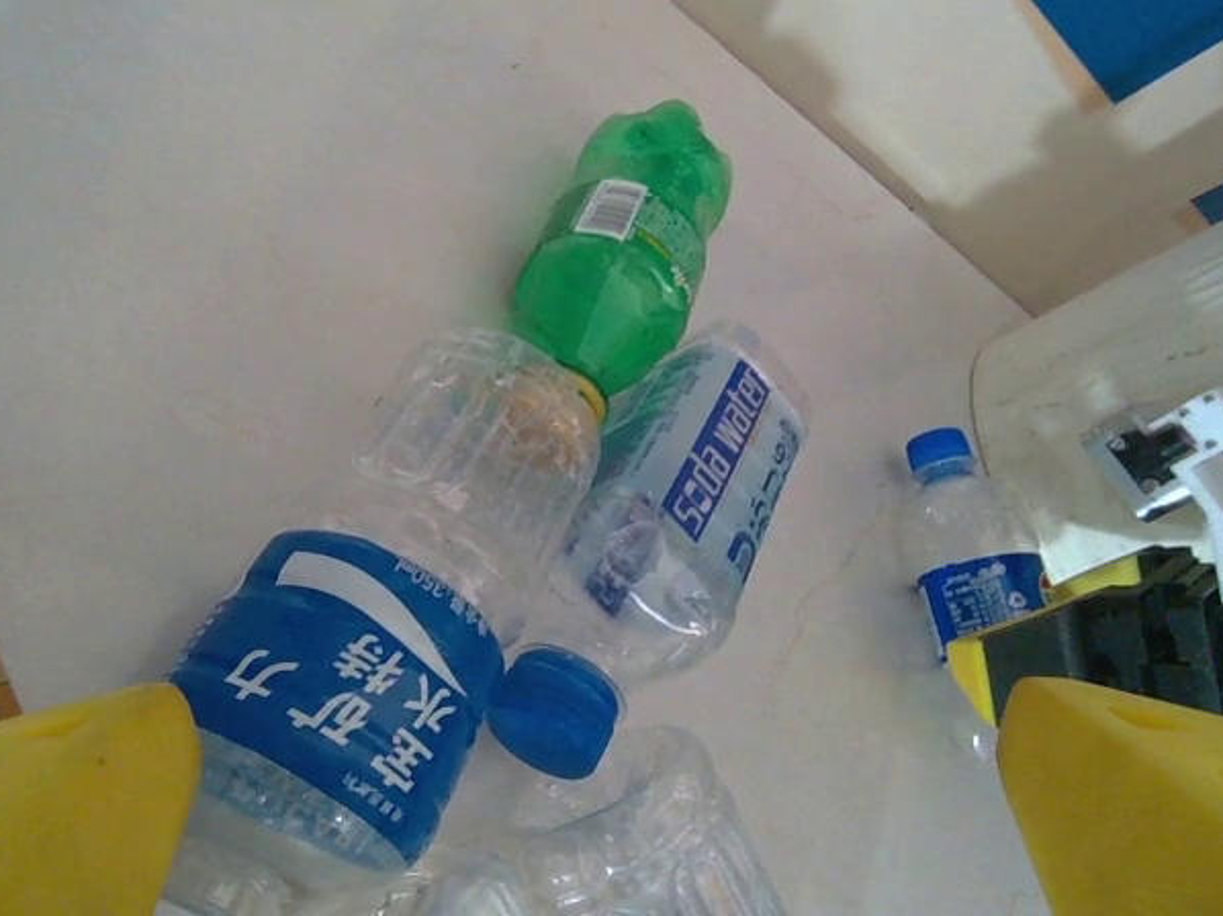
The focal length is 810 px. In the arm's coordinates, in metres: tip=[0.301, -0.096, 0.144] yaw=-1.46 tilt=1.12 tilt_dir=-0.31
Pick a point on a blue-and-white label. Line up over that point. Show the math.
Blue-and-white label: at (694, 497)
Where the gripper would land: (349, 774)
Gap right in the picture ≈ 0.096 m
Gap up in the picture ≈ 0.081 m
Picture right, in the arm's axes = (cos(yaw), sin(yaw)) = (cos(-1.46), sin(-1.46)) = (0.111, -0.994)
Picture up, in the arm's axes = (-sin(yaw), cos(yaw)) = (0.994, 0.111)
Move = gap right * picture right + gap up * picture up = 0.096 * (0.111, -0.994) + 0.081 * (0.994, 0.111) = (0.091, -0.086) m
Goal = tip + move = (0.301, -0.096) + (0.091, -0.086) = (0.392, -0.182) m
Length of the move = sqrt(0.091^2 + (-0.086)^2) = 0.125 m
Lined up to begin with (within 0.02 m)? 0.125 >= 0.02, so no
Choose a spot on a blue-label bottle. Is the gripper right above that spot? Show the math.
Blue-label bottle: at (336, 722)
Where the gripper would land: (349, 774)
Gap right in the picture ≈ -0.004 m
Gap up in the picture ≈ 0.009 m
Picture right, in the arm's axes = (cos(yaw), sin(yaw)) = (cos(-1.46), sin(-1.46)) = (0.111, -0.994)
Picture up, in the arm's axes = (-sin(yaw), cos(yaw)) = (0.994, 0.111)
Move = gap right * picture right + gap up * picture up = -0.004 * (0.111, -0.994) + 0.009 * (0.994, 0.111) = (0.009, 0.005) m
Goal = tip + move = (0.301, -0.096) + (0.009, 0.005) = (0.310, -0.091) m
Length of the move = sqrt(0.009^2 + 0.005^2) = 0.010 m
Lined up (within 0.02 m)? 0.010 < 0.02, so yes
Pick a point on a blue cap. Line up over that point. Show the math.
Blue cap: at (555, 712)
Where the gripper would land: (349, 774)
Gap right in the picture ≈ 0.062 m
Gap up in the picture ≈ 0.020 m
Picture right, in the arm's axes = (cos(yaw), sin(yaw)) = (cos(-1.46), sin(-1.46)) = (0.111, -0.994)
Picture up, in the arm's axes = (-sin(yaw), cos(yaw)) = (0.994, 0.111)
Move = gap right * picture right + gap up * picture up = 0.062 * (0.111, -0.994) + 0.020 * (0.994, 0.111) = (0.027, -0.059) m
Goal = tip + move = (0.301, -0.096) + (0.027, -0.059) = (0.328, -0.155) m
Length of the move = sqrt(0.027^2 + (-0.059)^2) = 0.065 m
Lined up to begin with (within 0.02 m)? 0.065 >= 0.02, so no
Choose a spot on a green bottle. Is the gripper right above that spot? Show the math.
Green bottle: at (622, 242)
Where the gripper would land: (349, 774)
Gap right in the picture ≈ 0.069 m
Gap up in the picture ≈ 0.161 m
Picture right, in the arm's axes = (cos(yaw), sin(yaw)) = (cos(-1.46), sin(-1.46)) = (0.111, -0.994)
Picture up, in the arm's axes = (-sin(yaw), cos(yaw)) = (0.994, 0.111)
Move = gap right * picture right + gap up * picture up = 0.069 * (0.111, -0.994) + 0.161 * (0.994, 0.111) = (0.168, -0.051) m
Goal = tip + move = (0.301, -0.096) + (0.168, -0.051) = (0.469, -0.147) m
Length of the move = sqrt(0.168^2 + (-0.051)^2) = 0.176 m
Lined up (within 0.02 m)? 0.176 >= 0.02, so no
